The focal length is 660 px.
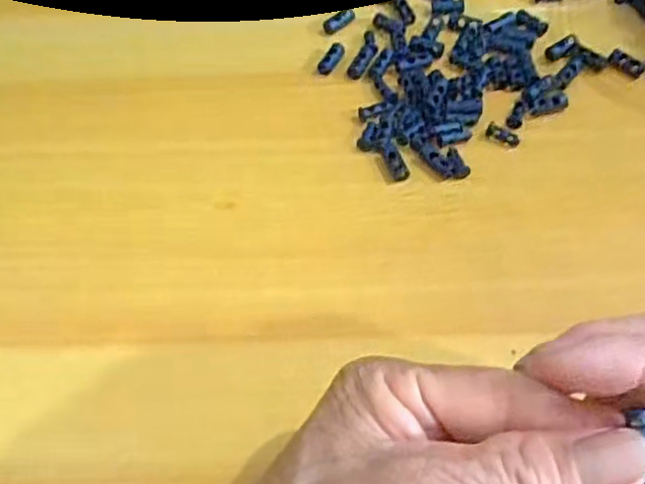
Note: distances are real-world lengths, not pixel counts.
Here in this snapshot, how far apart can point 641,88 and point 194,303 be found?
0.797 ft

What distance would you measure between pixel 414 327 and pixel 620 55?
0.190 m

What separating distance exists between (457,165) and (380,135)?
0.040 m

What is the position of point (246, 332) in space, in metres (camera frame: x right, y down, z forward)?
(-0.031, 0.037, 0.272)

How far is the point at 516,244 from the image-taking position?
281mm

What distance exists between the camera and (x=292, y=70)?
351 millimetres

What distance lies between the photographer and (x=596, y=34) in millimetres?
349

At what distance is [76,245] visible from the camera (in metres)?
0.297

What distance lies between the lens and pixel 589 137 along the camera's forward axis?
0.315 metres

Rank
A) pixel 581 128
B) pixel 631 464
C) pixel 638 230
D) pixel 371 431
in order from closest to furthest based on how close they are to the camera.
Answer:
pixel 631 464 → pixel 371 431 → pixel 638 230 → pixel 581 128

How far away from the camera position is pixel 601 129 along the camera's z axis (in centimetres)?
31.7

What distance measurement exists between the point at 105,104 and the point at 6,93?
5.4cm

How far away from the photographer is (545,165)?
306 millimetres

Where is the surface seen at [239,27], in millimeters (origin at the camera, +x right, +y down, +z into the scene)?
(-47, -122, 380)

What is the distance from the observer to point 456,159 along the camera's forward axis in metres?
0.309

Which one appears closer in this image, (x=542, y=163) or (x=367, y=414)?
(x=367, y=414)

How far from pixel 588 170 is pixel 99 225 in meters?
0.225

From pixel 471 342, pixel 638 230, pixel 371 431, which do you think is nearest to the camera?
pixel 371 431

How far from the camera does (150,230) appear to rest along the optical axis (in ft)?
0.985

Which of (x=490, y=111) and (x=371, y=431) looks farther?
(x=490, y=111)

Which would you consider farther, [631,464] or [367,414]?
[367,414]

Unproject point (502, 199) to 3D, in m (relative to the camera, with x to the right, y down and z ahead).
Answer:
(0.081, -0.019, 0.296)

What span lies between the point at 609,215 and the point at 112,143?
23.6cm
